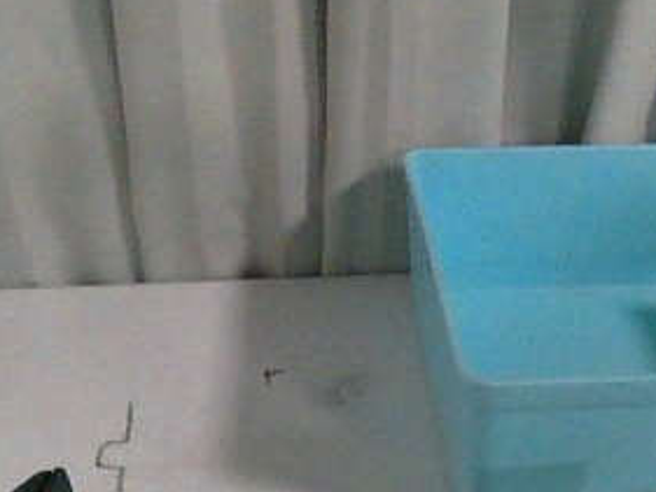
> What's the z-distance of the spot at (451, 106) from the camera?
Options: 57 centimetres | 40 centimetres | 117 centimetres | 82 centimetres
57 centimetres
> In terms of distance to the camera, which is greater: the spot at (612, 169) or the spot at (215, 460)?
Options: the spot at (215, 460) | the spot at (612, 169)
the spot at (612, 169)
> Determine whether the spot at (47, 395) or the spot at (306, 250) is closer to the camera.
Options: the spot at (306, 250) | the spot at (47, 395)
the spot at (47, 395)
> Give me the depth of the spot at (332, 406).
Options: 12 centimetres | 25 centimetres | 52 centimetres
52 centimetres
